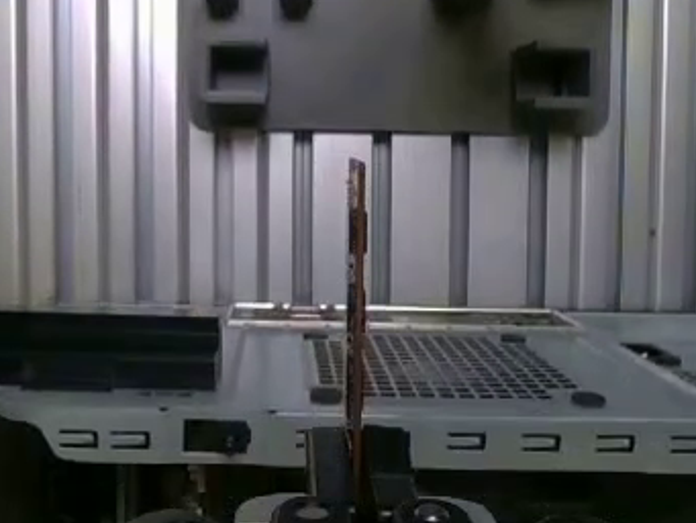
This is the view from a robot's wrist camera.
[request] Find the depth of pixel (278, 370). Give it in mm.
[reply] Looks like 283 millimetres.
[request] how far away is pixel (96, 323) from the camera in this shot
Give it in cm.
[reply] I'd say 26.2 centimetres.
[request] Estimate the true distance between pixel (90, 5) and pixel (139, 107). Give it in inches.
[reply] Straight line: 2.2 inches.
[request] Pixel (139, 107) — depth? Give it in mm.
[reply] 388 millimetres.
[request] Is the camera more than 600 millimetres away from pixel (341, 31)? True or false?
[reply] False
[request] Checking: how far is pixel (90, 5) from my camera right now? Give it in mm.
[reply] The camera is 381 millimetres from pixel (90, 5).
